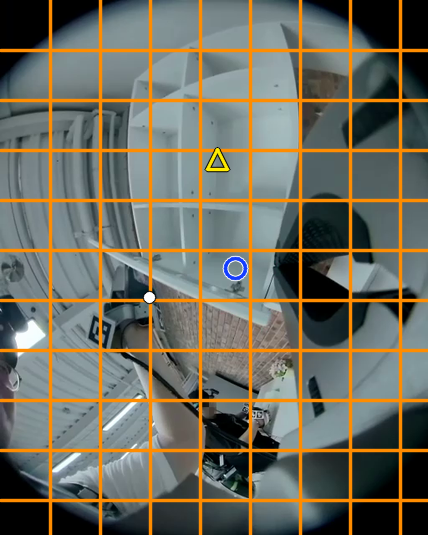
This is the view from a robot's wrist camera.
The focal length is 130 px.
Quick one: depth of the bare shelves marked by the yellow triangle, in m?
0.469
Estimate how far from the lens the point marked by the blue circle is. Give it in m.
0.577
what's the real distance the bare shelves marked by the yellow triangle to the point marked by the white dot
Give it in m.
0.616
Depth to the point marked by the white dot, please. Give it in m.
0.283
